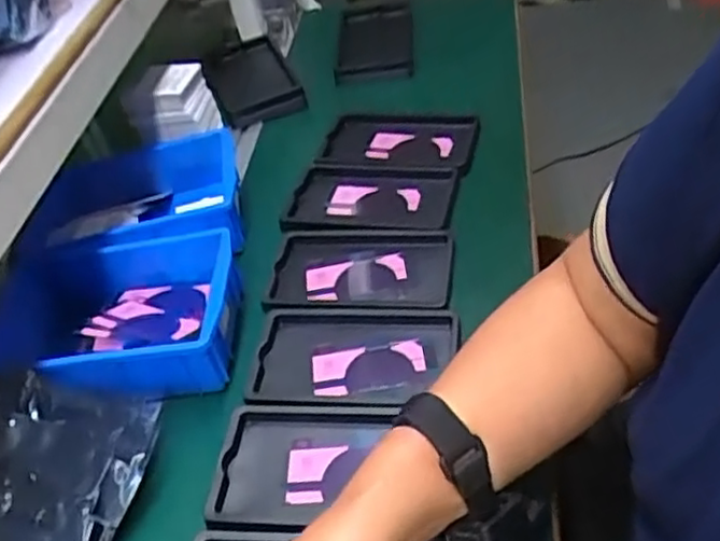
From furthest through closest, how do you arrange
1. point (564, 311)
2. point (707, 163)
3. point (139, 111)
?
point (139, 111), point (564, 311), point (707, 163)

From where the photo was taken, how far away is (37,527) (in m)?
0.48

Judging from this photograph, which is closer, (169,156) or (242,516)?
(242,516)

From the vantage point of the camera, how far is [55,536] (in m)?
0.47

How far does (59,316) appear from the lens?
25.48 inches

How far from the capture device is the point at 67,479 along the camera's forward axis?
49.4cm

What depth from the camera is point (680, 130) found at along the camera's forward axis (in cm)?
33.3

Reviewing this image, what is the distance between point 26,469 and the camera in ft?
1.66

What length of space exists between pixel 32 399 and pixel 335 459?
8.92 inches

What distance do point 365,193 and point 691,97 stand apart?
1.392ft

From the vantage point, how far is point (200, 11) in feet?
3.21

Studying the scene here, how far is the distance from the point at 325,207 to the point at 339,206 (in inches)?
0.55

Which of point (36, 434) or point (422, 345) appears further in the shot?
point (422, 345)

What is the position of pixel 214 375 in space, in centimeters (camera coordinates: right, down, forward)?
(-11.1, 8.0, 56.5)

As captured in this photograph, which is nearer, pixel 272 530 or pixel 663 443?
pixel 663 443

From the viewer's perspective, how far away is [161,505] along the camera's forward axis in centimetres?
52.6

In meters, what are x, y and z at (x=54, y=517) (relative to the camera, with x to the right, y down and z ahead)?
(-0.199, 0.161, 0.481)

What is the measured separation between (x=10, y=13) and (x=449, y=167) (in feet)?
1.32

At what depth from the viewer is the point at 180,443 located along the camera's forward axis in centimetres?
56.0

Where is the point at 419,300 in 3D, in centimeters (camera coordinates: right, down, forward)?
(4.9, 2.4, 60.9)

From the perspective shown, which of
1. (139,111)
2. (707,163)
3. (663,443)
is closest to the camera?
(707,163)

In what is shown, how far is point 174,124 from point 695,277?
561 millimetres

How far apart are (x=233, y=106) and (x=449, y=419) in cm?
57.3
